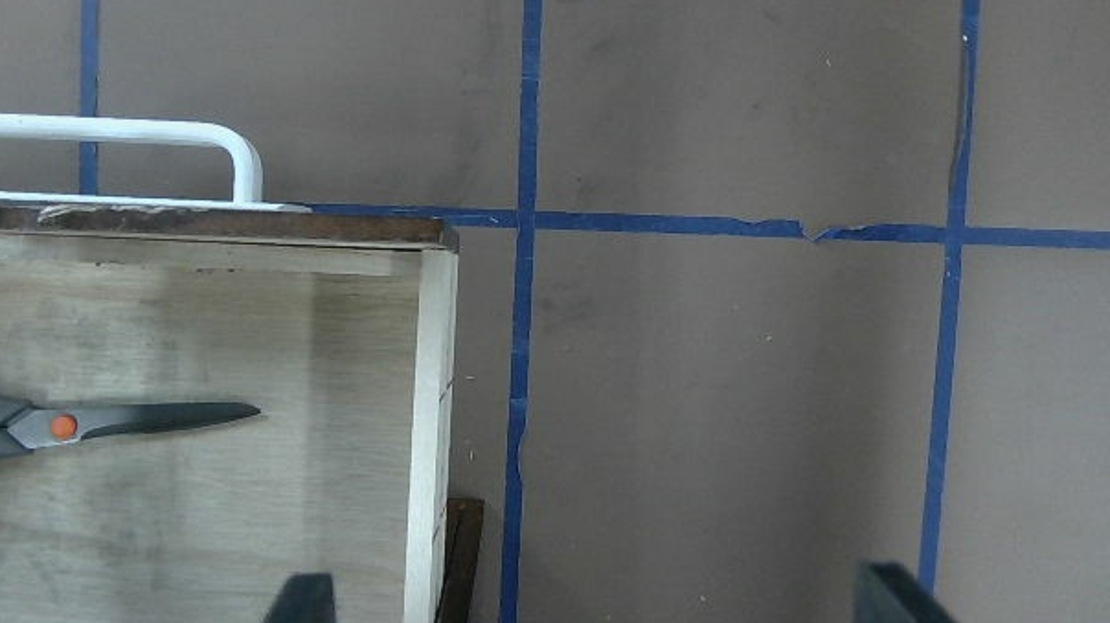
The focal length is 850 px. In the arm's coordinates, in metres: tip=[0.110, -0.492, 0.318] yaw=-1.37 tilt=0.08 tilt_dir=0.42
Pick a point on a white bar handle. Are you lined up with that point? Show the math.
White bar handle: at (234, 147)
Spot straight below the gripper: (559, 365)
Error right in the picture ~ -0.122 m
Error up in the picture ~ 0.104 m
Picture right, in the arm's axes = (cos(yaw), sin(yaw)) = (cos(-1.37), sin(-1.37)) = (0.199, -0.980)
Picture up, in the arm's axes = (-sin(yaw), cos(yaw)) = (0.980, 0.199)
Move = error right * picture right + error up * picture up = -0.122 * (0.199, -0.980) + 0.104 * (0.980, 0.199) = (0.078, 0.140) m
New position = tip + move = (0.110, -0.492) + (0.078, 0.140) = (0.188, -0.352) m
Distance to move = sqrt(0.078**2 + 0.140**2) = 0.160 m
Lined up (within 0.02 m)? 0.160 >= 0.02, so no
